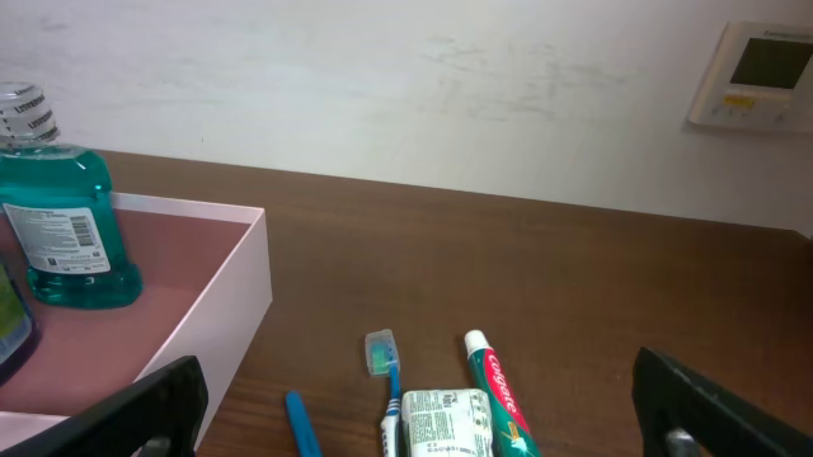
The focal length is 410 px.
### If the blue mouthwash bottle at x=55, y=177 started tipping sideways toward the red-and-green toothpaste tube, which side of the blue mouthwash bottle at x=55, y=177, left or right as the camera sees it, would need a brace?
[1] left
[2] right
2

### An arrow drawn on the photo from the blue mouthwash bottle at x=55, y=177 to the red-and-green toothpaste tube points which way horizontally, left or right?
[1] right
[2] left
1

